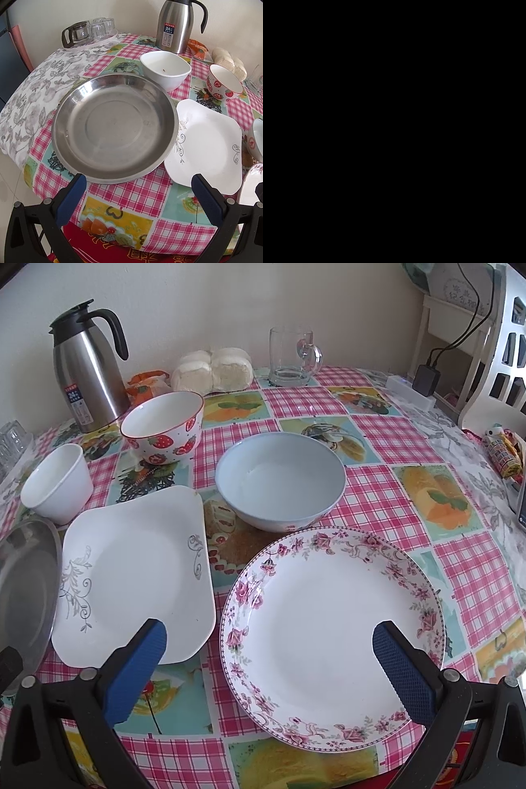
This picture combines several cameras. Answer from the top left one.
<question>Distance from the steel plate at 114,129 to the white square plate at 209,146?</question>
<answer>~19.1cm</answer>
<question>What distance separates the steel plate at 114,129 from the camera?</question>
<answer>~23.5cm</answer>
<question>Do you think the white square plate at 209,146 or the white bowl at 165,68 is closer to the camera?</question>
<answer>the white square plate</answer>
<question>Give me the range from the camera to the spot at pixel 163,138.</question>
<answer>~21.2cm</answer>
